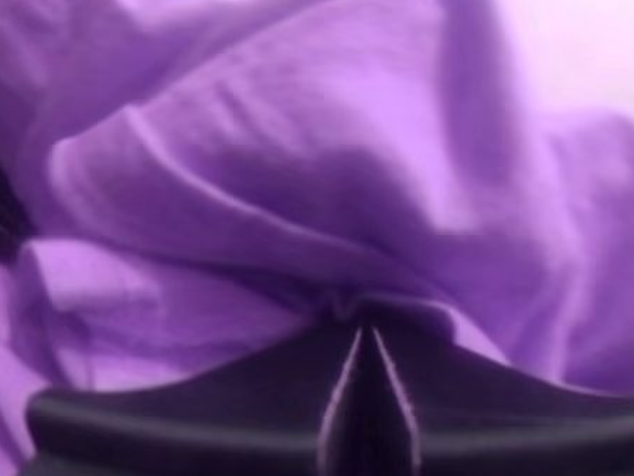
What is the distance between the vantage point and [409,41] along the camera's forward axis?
0.334ft

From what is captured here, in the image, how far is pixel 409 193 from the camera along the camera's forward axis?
0.091 m

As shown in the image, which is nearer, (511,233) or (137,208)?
(511,233)

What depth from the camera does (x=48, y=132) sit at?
128mm

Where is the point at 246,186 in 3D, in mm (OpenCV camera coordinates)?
(-15, -11, 102)

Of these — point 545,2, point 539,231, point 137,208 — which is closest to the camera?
point 539,231

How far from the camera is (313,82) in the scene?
0.323ft

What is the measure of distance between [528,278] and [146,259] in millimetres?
87

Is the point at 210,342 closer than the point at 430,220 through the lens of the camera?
No

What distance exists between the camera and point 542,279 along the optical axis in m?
0.092

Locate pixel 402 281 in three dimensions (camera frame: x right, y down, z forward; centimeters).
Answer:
(1.7, 0.9, 9.7)

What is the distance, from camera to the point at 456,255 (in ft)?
0.301

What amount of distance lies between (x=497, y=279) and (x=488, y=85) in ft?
0.137

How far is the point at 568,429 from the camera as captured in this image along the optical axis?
0.120ft

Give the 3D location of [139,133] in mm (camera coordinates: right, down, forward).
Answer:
(-42, -23, 106)

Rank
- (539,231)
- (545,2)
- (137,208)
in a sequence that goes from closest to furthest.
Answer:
(539,231) < (137,208) < (545,2)

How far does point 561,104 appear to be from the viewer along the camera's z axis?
0.129 m

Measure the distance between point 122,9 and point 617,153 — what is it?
0.428ft

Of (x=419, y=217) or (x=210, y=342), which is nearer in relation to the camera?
(x=419, y=217)

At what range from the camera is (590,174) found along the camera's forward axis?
0.318 feet

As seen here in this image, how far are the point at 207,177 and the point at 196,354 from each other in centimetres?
4.3

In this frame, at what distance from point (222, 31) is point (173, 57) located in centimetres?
1.6

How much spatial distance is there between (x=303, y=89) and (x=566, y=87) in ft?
0.281
